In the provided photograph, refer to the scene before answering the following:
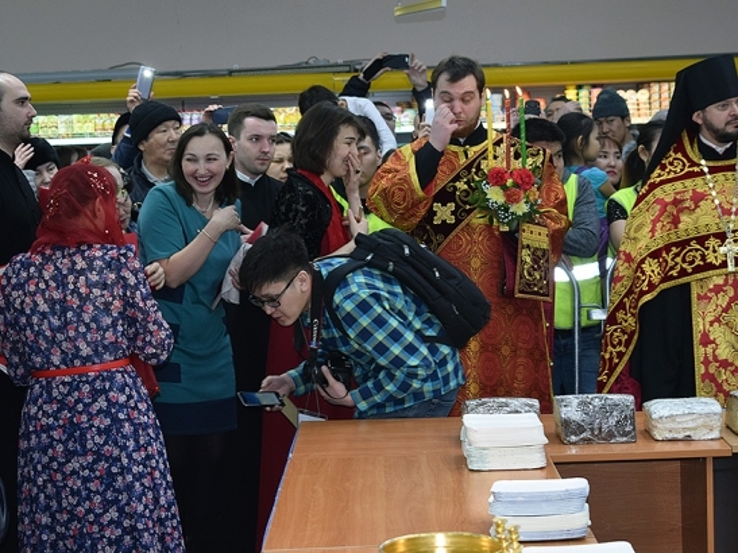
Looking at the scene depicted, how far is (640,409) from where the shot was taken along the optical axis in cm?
443

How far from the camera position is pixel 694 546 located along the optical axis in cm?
341

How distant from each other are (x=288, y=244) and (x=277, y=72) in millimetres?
5876

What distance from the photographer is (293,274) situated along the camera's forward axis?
3544mm

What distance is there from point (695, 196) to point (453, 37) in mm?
6716

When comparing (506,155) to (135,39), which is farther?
(135,39)

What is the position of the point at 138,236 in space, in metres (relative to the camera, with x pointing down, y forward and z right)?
(-0.15, 4.43, -0.86)

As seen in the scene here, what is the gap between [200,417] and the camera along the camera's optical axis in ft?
14.0

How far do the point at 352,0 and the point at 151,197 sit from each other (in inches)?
273

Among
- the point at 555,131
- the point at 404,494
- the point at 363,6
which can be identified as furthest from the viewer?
the point at 363,6

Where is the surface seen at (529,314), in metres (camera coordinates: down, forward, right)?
(0.15, 4.55, 0.62)

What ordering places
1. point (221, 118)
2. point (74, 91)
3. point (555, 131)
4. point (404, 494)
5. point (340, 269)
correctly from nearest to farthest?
1. point (404, 494)
2. point (340, 269)
3. point (555, 131)
4. point (221, 118)
5. point (74, 91)

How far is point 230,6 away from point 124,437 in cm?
802

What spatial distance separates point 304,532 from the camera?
2537mm

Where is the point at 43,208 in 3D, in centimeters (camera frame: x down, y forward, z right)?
(-21, 365, -100)

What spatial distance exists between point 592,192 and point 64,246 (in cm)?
287

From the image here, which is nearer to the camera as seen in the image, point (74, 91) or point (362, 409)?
point (362, 409)

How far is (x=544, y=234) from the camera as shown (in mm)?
4478

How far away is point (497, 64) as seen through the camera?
9.71 metres

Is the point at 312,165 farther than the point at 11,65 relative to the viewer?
No

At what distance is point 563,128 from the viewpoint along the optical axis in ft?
21.1

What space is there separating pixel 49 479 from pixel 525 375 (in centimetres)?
182

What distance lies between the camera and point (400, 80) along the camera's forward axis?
354 inches
